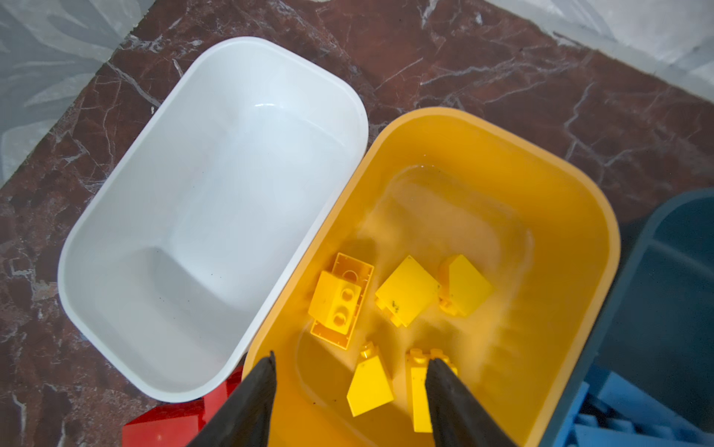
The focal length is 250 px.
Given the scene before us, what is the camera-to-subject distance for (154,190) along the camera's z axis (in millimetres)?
227

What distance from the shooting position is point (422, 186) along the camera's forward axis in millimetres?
230

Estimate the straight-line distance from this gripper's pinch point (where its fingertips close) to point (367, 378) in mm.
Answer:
102

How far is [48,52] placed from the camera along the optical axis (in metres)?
0.32

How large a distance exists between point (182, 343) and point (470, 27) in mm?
393

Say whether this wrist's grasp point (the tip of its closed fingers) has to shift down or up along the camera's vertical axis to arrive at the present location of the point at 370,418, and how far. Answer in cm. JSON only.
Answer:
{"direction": "down", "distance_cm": 9.6}

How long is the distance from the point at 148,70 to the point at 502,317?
1.455 feet

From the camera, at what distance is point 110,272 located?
0.700 ft

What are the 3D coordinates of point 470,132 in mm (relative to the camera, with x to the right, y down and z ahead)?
(88, -62, 178)

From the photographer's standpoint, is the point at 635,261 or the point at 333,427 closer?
the point at 635,261

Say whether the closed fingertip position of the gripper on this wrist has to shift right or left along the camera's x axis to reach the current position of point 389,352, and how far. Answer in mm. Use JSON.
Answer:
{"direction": "right", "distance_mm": 36}

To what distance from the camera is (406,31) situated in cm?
26.8

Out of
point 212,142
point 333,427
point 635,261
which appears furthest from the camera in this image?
point 212,142

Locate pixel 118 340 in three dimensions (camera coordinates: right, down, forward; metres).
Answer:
(-0.165, 0.078, 0.182)

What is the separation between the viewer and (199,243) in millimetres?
247

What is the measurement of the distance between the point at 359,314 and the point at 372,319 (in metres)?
0.01

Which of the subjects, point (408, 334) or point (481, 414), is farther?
point (408, 334)

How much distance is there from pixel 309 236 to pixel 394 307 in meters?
0.08

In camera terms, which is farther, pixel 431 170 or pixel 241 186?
pixel 241 186

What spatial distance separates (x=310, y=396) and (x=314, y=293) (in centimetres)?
7.8

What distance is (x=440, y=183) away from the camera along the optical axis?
0.23 meters

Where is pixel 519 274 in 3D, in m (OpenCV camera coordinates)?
(0.143, 0.038, 0.208)

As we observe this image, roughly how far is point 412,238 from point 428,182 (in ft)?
0.17

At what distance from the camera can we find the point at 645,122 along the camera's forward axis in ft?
0.74

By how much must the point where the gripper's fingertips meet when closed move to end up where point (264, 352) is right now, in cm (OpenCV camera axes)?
(-5.5, 3.1, 7.8)

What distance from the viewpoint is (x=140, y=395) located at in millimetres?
230

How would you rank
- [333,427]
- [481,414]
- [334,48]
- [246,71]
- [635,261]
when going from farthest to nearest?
[334,48] > [246,71] > [333,427] > [635,261] > [481,414]
